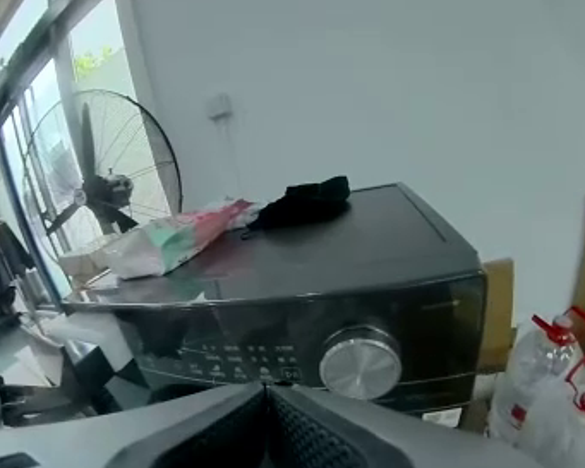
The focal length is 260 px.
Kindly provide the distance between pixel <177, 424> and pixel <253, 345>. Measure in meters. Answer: 0.164 m.
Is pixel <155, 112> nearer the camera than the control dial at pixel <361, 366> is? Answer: No.
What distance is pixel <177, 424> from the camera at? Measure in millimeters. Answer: 61 mm.
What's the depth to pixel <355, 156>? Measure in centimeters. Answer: 88.5 cm.
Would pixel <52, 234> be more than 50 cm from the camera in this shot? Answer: Yes.
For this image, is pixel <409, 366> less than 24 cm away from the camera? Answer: Yes.
